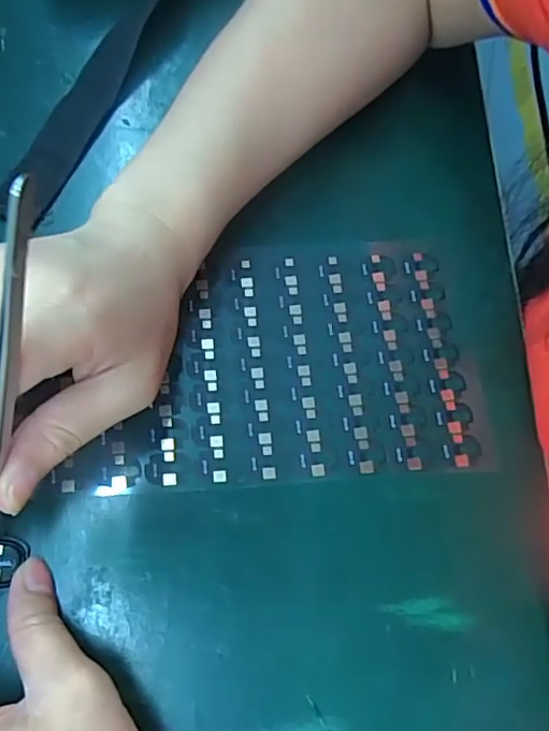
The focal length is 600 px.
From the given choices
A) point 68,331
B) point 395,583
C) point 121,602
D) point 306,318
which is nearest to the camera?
point 68,331

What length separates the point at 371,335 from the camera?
28.5 centimetres

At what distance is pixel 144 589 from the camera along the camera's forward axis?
229mm

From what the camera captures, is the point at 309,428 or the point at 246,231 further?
the point at 246,231

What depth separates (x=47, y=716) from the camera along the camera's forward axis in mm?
164

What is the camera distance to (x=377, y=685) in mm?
233

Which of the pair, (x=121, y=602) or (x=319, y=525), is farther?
(x=319, y=525)

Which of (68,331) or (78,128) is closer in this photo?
(68,331)

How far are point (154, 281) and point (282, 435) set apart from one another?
0.09 m

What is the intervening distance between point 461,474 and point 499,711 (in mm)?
90

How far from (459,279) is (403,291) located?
28 millimetres

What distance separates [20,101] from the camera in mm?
296

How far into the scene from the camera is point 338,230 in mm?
299

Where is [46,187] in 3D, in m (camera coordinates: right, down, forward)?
(-0.109, -0.085, 0.276)

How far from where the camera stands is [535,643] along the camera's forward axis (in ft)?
0.83

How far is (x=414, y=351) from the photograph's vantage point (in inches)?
11.29

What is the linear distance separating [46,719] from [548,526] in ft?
0.68

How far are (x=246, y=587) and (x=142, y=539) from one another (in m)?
0.05

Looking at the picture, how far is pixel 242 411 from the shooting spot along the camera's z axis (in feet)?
0.85

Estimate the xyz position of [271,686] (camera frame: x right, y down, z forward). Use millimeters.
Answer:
(-2, 122, 226)

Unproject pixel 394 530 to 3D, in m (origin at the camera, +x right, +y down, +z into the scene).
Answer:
(0.048, 0.068, 0.255)

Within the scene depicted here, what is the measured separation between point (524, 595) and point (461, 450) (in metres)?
0.06

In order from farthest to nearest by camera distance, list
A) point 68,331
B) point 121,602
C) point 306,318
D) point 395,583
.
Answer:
point 306,318 > point 395,583 > point 121,602 > point 68,331
